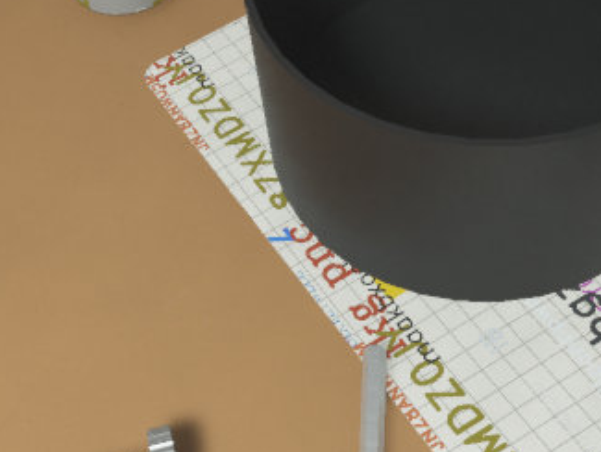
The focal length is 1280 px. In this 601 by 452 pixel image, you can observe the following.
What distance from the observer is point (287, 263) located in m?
0.49

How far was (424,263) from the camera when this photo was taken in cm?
45.7

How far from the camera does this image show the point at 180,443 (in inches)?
17.64

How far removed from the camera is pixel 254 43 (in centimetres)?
44.4

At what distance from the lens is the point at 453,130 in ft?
1.68

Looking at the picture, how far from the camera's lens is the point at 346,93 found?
1.731 feet

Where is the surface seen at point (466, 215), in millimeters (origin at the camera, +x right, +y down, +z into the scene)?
(55, -3, 426)

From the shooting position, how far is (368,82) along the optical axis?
53.0 centimetres

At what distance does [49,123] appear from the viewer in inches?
21.08

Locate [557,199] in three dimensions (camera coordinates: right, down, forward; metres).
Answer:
(0.083, -0.009, 0.419)

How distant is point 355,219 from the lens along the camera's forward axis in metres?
0.45

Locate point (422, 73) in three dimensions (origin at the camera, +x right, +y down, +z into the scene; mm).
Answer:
(50, -63, 531)
